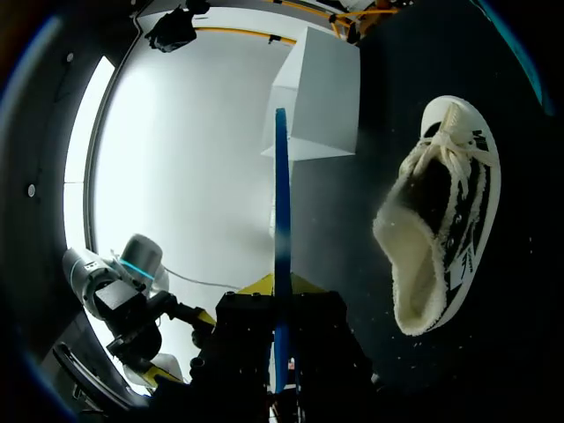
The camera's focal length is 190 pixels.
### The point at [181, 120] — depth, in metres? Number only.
1.352

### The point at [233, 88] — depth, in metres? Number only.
1.408

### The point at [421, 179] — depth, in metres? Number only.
0.123

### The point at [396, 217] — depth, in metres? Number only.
0.120

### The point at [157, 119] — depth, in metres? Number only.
1.285

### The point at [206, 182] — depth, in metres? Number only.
1.499

